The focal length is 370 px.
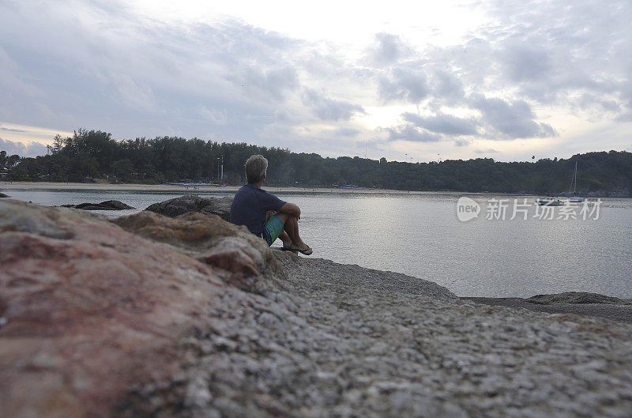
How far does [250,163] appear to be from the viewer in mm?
5547

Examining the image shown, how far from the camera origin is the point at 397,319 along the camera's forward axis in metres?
3.14

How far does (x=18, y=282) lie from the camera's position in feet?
6.13

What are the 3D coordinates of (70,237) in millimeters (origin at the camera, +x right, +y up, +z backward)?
(-1728, -200, -2582)

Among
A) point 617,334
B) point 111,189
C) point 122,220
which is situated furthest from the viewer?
point 111,189

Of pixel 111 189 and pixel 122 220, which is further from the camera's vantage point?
pixel 111 189

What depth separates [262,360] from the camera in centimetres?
201

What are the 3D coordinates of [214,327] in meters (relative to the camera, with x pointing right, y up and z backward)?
(-0.58, -0.68, -2.11)

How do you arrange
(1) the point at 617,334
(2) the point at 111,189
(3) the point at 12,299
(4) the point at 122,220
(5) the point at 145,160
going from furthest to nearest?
(5) the point at 145,160, (2) the point at 111,189, (4) the point at 122,220, (1) the point at 617,334, (3) the point at 12,299

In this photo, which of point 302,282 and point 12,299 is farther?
point 302,282

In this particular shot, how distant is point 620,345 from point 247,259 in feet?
9.23

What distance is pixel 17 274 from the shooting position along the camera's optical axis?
193cm

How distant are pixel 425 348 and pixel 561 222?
1332 inches

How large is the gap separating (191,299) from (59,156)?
7379 centimetres

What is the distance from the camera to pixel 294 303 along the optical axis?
308 centimetres

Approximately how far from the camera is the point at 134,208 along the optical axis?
2409 centimetres

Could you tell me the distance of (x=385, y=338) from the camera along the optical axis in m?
2.67

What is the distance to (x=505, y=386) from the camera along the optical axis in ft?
6.46

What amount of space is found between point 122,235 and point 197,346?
1.47m

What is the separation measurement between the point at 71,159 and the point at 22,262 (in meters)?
75.7

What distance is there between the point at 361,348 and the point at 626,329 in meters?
2.28

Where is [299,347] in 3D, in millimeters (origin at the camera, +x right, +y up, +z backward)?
(-102, -874, -2316)

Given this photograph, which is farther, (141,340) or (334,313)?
(334,313)
